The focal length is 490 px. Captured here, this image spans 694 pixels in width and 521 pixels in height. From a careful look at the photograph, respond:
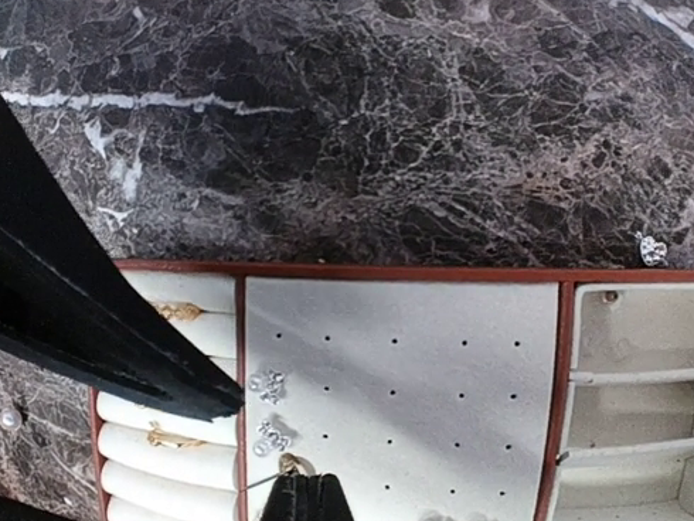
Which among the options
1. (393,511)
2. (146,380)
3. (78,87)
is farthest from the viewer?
(78,87)

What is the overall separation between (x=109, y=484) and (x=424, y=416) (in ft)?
0.38

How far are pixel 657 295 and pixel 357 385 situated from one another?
9.7 cm

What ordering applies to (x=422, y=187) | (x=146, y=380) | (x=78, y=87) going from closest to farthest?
(x=146, y=380)
(x=422, y=187)
(x=78, y=87)

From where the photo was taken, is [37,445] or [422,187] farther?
[37,445]

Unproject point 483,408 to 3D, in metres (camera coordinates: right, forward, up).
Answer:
(0.037, 0.124, -0.040)

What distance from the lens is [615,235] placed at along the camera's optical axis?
13.7 centimetres

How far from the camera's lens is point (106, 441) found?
15.1cm

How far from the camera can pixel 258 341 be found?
0.451 ft

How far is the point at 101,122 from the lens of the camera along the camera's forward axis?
0.18 metres

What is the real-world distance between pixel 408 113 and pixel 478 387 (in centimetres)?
8.6

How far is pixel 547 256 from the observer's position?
0.465 feet

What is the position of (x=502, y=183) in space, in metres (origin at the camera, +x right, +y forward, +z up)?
(0.048, 0.144, 0.024)

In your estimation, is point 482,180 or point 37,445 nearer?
point 482,180

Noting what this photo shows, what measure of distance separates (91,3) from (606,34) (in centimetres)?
21.4

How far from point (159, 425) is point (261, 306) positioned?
5.7 cm

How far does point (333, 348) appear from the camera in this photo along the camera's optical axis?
13.3 centimetres

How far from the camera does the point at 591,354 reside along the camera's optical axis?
13.2cm

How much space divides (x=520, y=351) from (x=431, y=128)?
2.90 inches

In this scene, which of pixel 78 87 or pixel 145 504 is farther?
pixel 78 87

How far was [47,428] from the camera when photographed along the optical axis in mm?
185

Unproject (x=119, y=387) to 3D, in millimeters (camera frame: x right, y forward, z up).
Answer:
(-48, 94, -27)

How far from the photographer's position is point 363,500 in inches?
5.15
